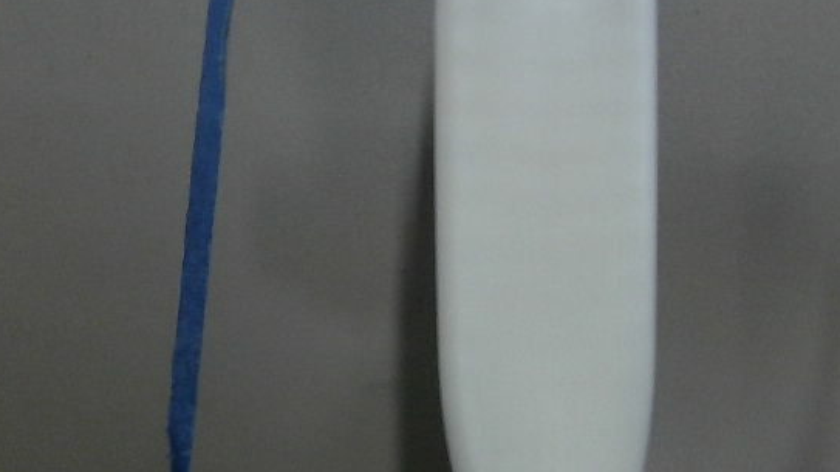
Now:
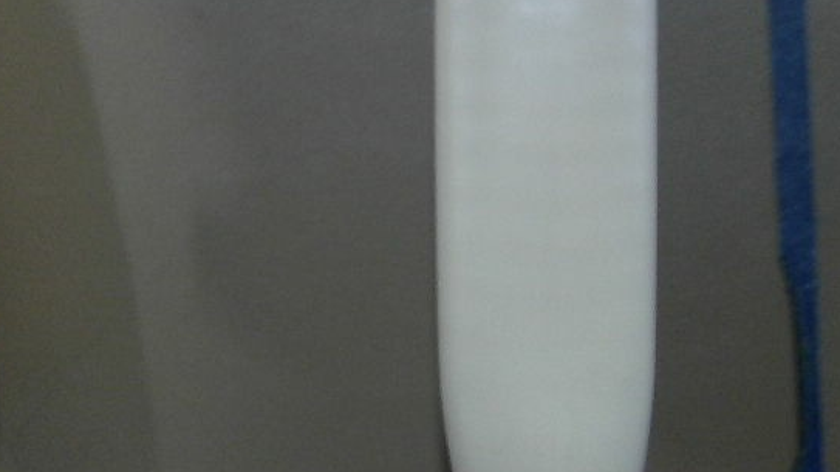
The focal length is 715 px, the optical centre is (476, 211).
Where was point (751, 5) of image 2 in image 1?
[175, 227]
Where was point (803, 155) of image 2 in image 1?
[200, 347]
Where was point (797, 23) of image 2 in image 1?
[207, 247]
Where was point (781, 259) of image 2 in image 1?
[175, 425]
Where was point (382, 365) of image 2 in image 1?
out of view
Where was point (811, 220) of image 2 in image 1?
[200, 398]
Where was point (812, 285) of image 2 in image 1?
[196, 450]
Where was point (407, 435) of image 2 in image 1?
out of view
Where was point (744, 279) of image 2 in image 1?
[146, 437]
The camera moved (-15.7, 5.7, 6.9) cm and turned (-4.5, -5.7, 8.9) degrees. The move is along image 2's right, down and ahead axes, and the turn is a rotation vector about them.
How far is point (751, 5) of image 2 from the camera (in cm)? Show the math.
Match in image 1: (175, 227)
Lens distortion: small
With the camera's turn undone = (175, 227) rotated by (4.5, 5.7, -8.9) degrees = (257, 211)
Shift in x = 257 − 751 = -494 px
Pixels from centre = 257 − 476 = -219 px
Depth = (focal length × move right − pixels from centre × move ahead) ÷ shift = (715 × (-15.7) − (-219) × 6.9) ÷ (-494) = (-11225.5 − (-1511.1)) ÷ (-494) = -9714.4 ÷ (-494) = 19.7 cm
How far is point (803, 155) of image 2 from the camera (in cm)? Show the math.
Match in image 1: (200, 347)
Lens distortion: small
With the camera's turn undone = (200, 347) rotated by (4.5, 5.7, -8.9) degrees = (301, 320)
Shift in x = 301 − 803 = -502 px
Pixels from centre = 301 − 476 = -175 px
Depth = (focal length × move right − pixels from centre × move ahead) ÷ shift = (715 × (-15.7) − (-175) × 6.9) ÷ (-502) = (-11225.5 − (-1207.5)) ÷ (-502) = -10018 ÷ (-502) = 20.0 cm
